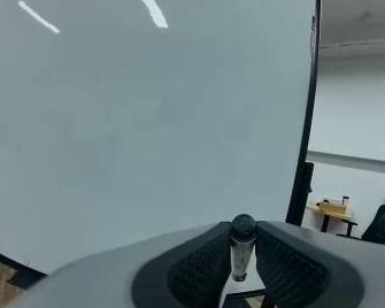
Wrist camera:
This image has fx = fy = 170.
What depth does the camera see the marker at 240,246 at? No need to be exact.
approx. 10 centimeters
Do you think pixel 280,141 or pixel 333,59 is closer to the camera?
pixel 280,141
Tell me which of pixel 323,47 and pixel 280,98 sits nearer to the lens.
pixel 280,98
ok so pixel 303,154 and pixel 362,37, which one is further away from the camera in this shot
pixel 362,37
